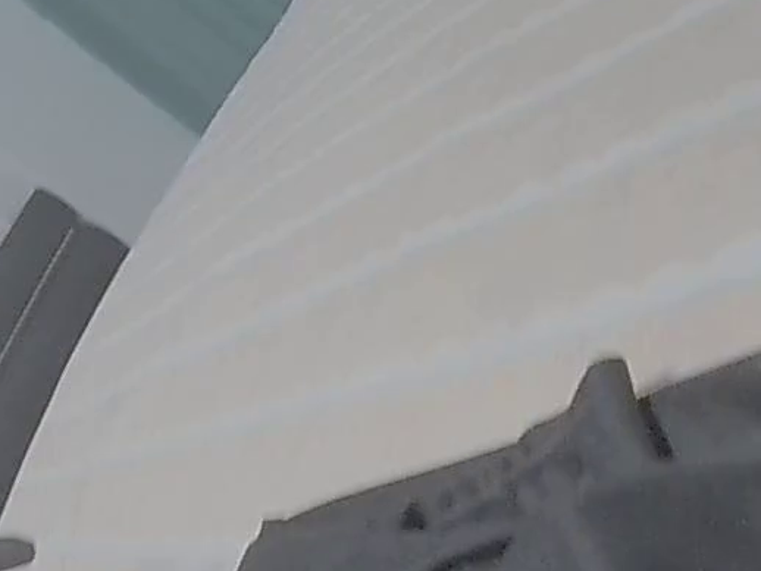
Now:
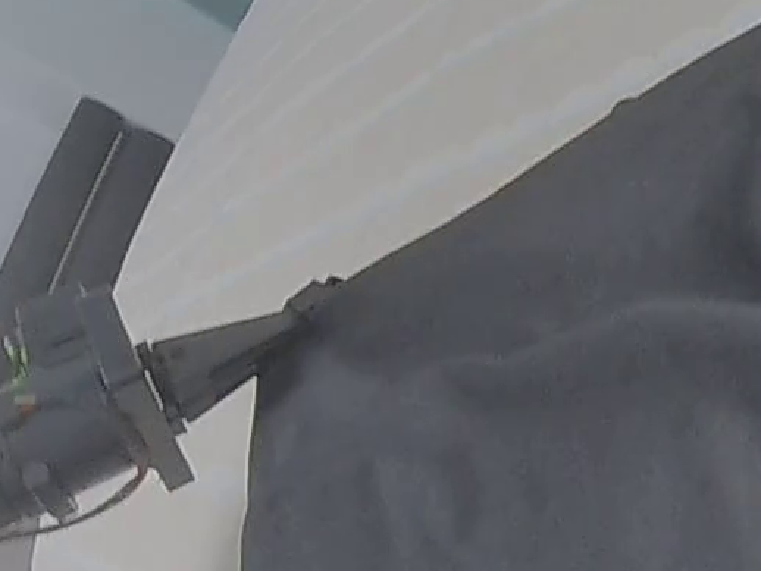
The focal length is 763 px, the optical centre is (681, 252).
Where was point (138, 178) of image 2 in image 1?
[85, 283]
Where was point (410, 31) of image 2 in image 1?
[367, 197]
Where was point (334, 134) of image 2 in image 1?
[280, 301]
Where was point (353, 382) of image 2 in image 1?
out of view
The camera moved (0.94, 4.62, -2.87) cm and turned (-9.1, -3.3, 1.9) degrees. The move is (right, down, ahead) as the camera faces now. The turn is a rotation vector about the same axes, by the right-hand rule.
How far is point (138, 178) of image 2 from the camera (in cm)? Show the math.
Match in image 1: (85, 283)
Lens distortion: too large to triangulate
Depth ≈ 201.8 cm
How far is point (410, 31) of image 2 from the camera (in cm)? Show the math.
Match in image 1: (367, 197)
Lens distortion: too large to triangulate
Depth ≈ 47.1 cm
